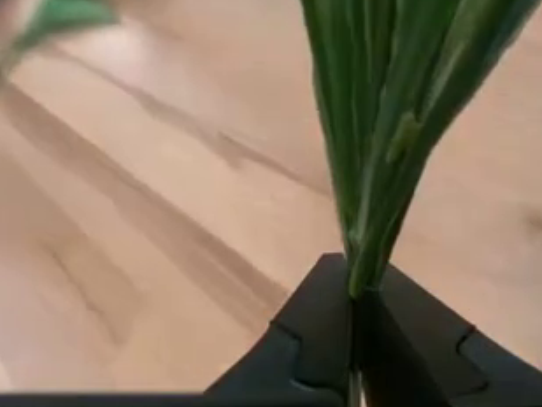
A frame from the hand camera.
The vector from point x=527, y=202 to the bunched green stems @ x=353, y=253 has a length of fourteen centimetres.
The distance between the camera and the bunched green stems @ x=353, y=253 comes out to nine centimetres.
As the crow flies, point x=406, y=0 to point x=463, y=269 is fifteen centimetres.
The nearer to the camera, of point x=527, y=202 and point x=381, y=402, is point x=381, y=402.
In the comparison between point x=406, y=0 and point x=234, y=60, the closer to the camera is point x=406, y=0.
The photo places point x=483, y=223 at a depth of twenty-one centimetres.
The distance between the camera and point x=463, y=269 comes out to twenty-one centimetres.
The actual distance between point x=234, y=60 and point x=381, y=402 is close to twenty-eight centimetres.
